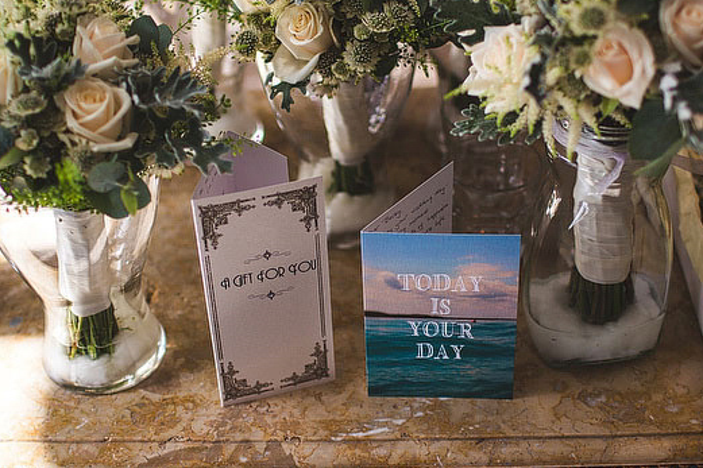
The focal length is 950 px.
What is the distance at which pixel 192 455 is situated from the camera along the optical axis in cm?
109

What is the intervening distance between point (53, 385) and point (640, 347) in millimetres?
721

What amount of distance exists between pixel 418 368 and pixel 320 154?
0.42m

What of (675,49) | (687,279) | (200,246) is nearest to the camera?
(675,49)

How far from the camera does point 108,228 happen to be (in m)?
1.07

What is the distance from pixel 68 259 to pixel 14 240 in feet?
0.22

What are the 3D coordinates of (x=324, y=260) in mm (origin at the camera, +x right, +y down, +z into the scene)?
(-31, 31, 1086)

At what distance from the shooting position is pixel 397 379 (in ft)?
3.68

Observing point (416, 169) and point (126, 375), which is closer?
point (126, 375)

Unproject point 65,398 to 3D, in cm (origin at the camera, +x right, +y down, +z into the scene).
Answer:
(-35, 20, 116)

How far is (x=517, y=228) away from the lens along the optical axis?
54.6 inches

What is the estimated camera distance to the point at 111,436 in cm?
111

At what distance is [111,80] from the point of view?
3.05 ft

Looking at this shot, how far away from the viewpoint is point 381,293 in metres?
1.05

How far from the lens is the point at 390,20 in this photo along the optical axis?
1.06 m

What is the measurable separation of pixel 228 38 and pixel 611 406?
849 mm

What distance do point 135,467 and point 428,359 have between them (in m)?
0.36

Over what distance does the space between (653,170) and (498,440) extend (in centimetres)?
37

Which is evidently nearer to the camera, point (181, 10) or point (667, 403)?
point (667, 403)

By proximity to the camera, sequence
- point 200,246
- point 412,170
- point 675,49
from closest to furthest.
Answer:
point 675,49
point 200,246
point 412,170

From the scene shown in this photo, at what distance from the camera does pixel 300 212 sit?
1.03 meters

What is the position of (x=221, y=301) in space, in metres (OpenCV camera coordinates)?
(-0.14, 0.08, 1.06)

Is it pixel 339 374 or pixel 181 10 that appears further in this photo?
pixel 181 10
